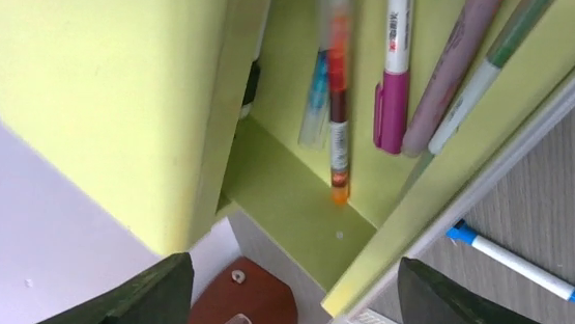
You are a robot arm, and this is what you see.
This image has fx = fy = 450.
Operator: If this photo were printed on clear film and viewed from the front, would the pen located at (391, 90) be on the right or left of the blue-capped marker located at (549, 281)?
a. right
b. left
Robot: b
Operator: If a loop walks image rows from top to bottom, which of the blue-capped marker located at (549, 281) or the pen located at (391, 90) does it hit last?
a. the pen
b. the blue-capped marker
Robot: b
Operator: Would a person facing the camera see the pen located at (391, 90) to the right of the blue-capped marker located at (549, 281)?
a. yes
b. no
Robot: a
